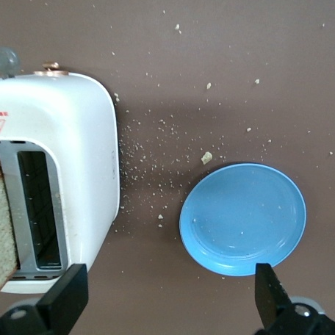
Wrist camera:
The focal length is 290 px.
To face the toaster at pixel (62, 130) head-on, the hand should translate 0.103 m left and 0.082 m up.
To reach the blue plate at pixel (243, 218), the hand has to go right.
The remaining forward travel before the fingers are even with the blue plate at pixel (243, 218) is 0.294 m.
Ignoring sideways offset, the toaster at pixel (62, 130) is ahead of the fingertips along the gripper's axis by 0.094 m.
